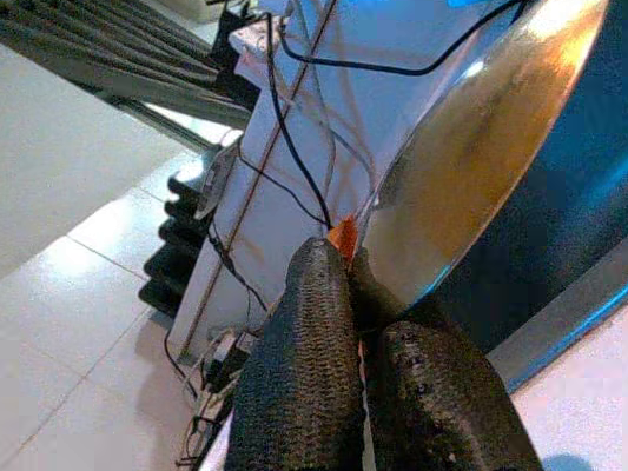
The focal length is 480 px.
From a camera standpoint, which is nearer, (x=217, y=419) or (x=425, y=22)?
(x=425, y=22)

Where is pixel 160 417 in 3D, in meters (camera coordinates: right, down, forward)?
(-0.292, 0.346, 0.907)

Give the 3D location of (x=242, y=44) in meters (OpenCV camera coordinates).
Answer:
(-0.092, -0.245, 0.593)

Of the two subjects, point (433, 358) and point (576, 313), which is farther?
point (576, 313)

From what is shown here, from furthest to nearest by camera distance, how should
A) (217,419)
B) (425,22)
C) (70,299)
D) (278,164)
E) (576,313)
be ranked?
(70,299) → (217,419) → (278,164) → (425,22) → (576,313)

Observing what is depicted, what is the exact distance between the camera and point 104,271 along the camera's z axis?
1.076 metres

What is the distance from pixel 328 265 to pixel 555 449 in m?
0.083

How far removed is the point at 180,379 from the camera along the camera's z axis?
973 millimetres

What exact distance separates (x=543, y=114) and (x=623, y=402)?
0.077 metres

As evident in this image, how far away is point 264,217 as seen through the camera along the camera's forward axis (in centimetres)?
72.0

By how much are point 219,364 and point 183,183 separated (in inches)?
12.70

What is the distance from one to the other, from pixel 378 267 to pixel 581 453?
0.238ft

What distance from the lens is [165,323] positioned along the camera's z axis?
1.047 meters

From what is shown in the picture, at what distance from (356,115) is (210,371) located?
1.712 ft

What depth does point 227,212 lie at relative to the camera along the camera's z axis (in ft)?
2.380

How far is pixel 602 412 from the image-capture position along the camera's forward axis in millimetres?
107

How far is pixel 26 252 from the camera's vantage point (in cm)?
103.0

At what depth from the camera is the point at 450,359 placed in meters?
0.066

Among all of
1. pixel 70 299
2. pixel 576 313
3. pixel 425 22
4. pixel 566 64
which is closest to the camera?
pixel 566 64

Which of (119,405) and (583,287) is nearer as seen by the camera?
(583,287)

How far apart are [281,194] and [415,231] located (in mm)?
614

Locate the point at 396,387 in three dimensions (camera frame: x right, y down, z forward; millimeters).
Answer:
(11, 21, 65)

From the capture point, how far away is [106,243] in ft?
3.715
